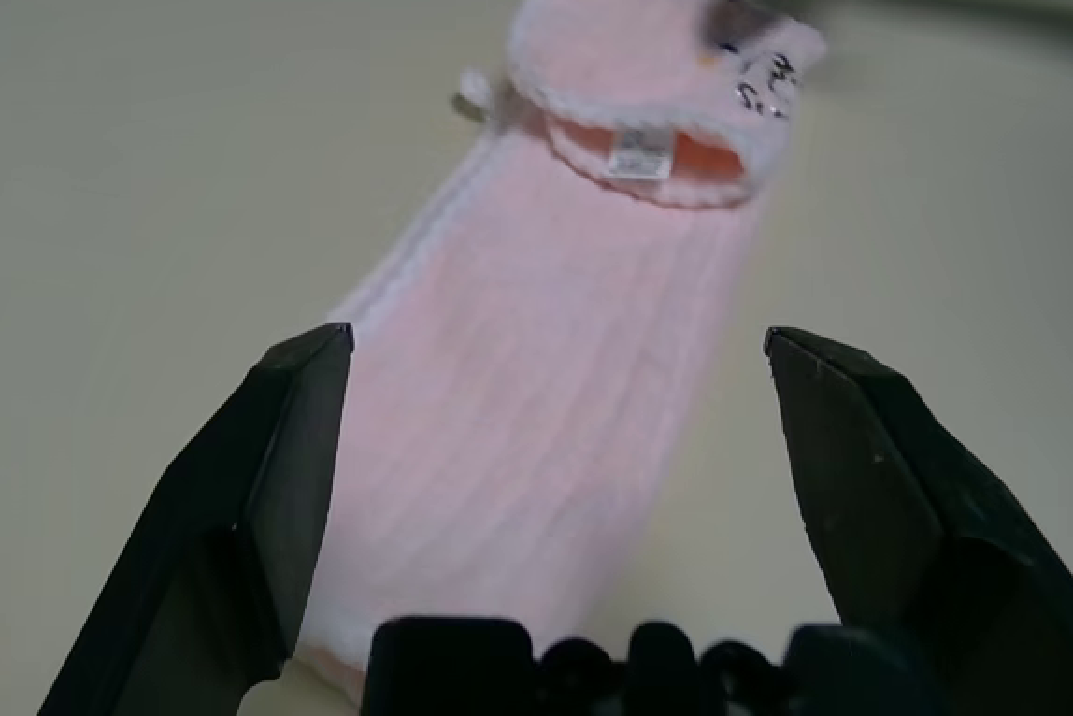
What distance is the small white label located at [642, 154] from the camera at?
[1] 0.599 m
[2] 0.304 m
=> 2
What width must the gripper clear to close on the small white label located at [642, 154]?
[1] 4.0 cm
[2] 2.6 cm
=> 2
